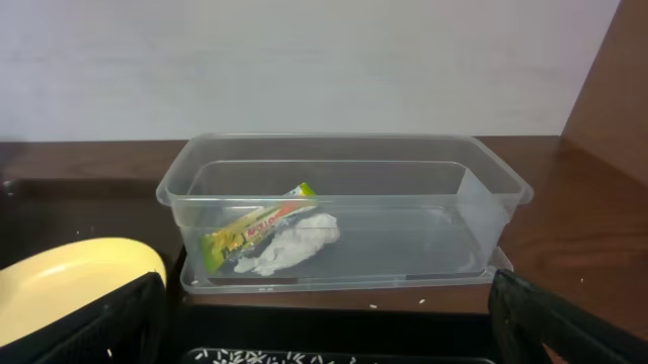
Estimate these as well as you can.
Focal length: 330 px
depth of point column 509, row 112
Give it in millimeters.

Around 631 millimeters

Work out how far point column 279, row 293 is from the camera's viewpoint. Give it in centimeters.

Around 30.2 centimeters

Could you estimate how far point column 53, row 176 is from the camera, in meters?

Around 0.478 meters

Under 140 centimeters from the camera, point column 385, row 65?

Yes

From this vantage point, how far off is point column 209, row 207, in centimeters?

Around 26.2 centimeters

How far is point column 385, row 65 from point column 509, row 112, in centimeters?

Around 27.1 centimeters

